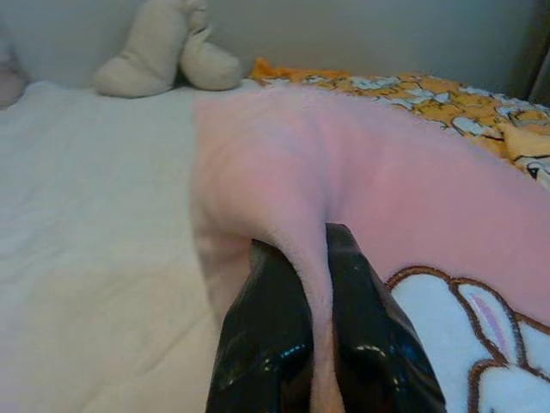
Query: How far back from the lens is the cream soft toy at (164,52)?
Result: approximately 107.1 cm
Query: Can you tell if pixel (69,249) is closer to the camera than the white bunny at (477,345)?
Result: no
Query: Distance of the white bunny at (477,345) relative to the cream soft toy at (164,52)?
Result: approximately 117.3 cm
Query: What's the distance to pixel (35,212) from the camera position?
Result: approximately 54.2 cm
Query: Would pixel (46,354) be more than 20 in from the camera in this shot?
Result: no
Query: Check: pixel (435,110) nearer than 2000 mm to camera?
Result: yes
